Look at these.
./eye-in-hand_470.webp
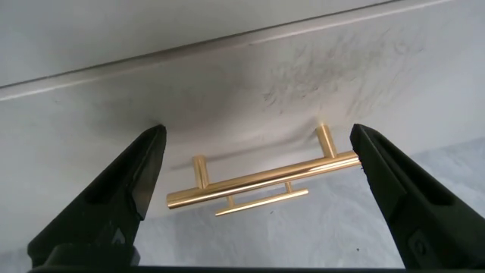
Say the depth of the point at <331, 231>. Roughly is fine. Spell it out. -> sixty centimetres
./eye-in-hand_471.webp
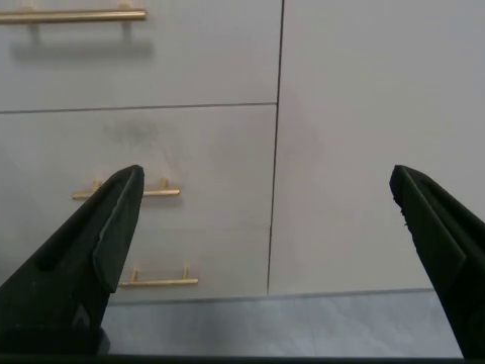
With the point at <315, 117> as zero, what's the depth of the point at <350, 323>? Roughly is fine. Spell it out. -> thirty-three centimetres
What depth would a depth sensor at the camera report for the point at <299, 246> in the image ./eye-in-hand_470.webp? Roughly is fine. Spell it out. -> fifty-nine centimetres
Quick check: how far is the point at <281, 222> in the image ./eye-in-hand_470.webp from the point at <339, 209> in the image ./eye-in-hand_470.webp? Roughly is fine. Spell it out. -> fifteen centimetres
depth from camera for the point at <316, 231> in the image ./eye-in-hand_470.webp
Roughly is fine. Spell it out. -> sixty centimetres
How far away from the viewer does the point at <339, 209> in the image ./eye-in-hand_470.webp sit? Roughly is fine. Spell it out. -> sixty-one centimetres
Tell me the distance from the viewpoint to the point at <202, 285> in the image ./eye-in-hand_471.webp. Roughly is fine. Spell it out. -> sixty-eight centimetres
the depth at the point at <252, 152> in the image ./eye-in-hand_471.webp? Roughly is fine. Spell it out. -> forty-four centimetres
